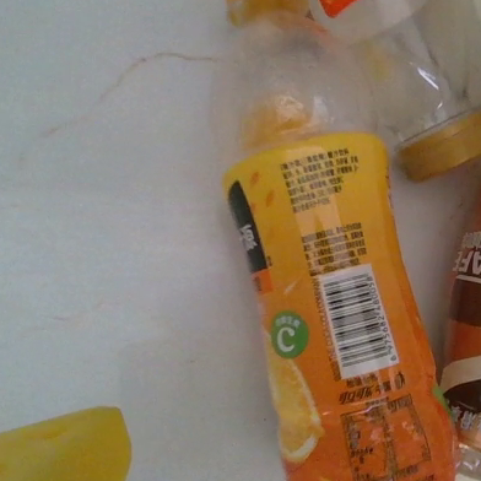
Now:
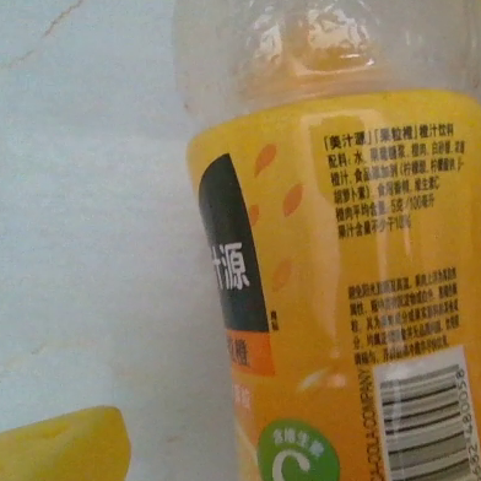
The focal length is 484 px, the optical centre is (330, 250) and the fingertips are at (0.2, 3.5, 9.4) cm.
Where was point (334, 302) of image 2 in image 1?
[295, 246]
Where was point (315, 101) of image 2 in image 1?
[274, 145]
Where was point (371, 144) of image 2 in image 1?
[303, 164]
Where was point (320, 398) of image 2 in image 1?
[295, 296]
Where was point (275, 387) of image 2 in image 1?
[274, 296]
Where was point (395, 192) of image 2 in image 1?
[319, 186]
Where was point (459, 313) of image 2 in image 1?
[365, 246]
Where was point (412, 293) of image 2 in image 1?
[335, 237]
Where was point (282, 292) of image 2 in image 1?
[271, 245]
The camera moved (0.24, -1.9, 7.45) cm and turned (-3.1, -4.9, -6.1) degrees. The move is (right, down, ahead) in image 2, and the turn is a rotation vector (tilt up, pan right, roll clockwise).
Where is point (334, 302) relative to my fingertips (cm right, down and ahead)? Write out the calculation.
Same point in image 1: (295, 246)
Lens distortion: small
Corrected for the turn = (295, 246) rotated by (3.1, 4.9, 6.1) degrees = (338, 218)
Disparity in y = 218 - 302 = -84 px
Pixels from centre = 218 - 250 = -32 px
Depth = (focal length * move down - pixels from centre * move ahead) / disparity = (484 * (-1.9) - (-32) * 7.45) / (-84) = (-919.6 - (-238.4)) / (-84) = -681.2 / (-84) = 8.1 cm
Right of the camera = (x - centre x) * depth / focal length = (334 - 330) * 8.1 / 484 = 0.1 cm
Down from the camera = (y - centre y) * depth / focal length = (302 - 250) * 8.1 / 484 = 0.9 cm
From the fingertips = (right, down, depth) - fingertips = (0.1, 0.9, 8.1) - (0.2, 3.5, 9.4) = (-0.1, -2.6, -1.3) cm
Is that point where the fingertips would close? no
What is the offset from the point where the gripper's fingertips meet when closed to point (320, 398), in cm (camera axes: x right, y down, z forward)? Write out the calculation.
Same point in image 1: (295, 296)
Lens distortion: small
Corrected for the turn = (295, 296) rotated by (3.1, 4.9, 6.1) degrees = (333, 268)
Disparity in y = 268 - 398 = -130 px
Pixels from centre = 268 - 250 = 18 px
Depth = (focal length * move down - pixels from centre * move ahead) / disparity = (484 * (-1.9) - 18 * 7.45) / (-130) = (-919.6 - 134.1) / (-130) = -1053.7 / (-130) = 8.1 cm
Right of the camera = (x - centre x) * depth / focal length = (320 - 330) * 8.1 / 484 = -0.2 cm
Down from the camera = (y - centre y) * depth / focal length = (398 - 250) * 8.1 / 484 = 2.5 cm
From the fingertips = (right, down, depth) - fingertips = (-0.2, 2.5, 8.1) - (0.2, 3.5, 9.4) = (-0.4, -1.0, -1.3) cm
Is that point where the fingertips would close? maybe
